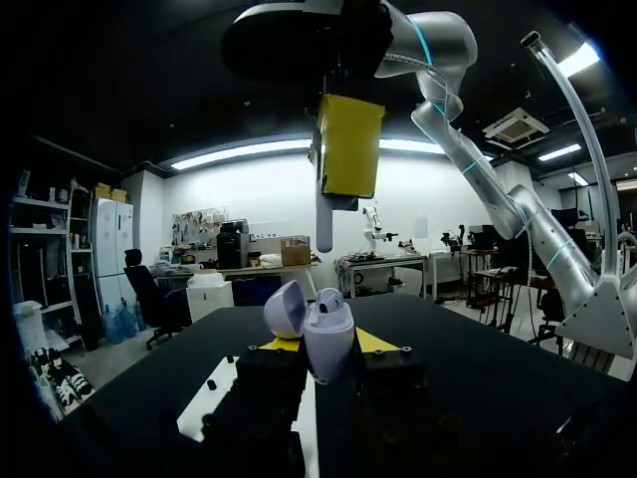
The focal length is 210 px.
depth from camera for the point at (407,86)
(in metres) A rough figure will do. approx. 2.26 m
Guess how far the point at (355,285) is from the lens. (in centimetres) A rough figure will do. approx. 294 cm
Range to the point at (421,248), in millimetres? approx. 2626 mm
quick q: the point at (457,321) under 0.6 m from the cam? yes
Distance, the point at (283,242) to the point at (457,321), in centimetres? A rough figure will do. approx. 224 cm
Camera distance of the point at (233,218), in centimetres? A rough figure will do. approx. 302 cm
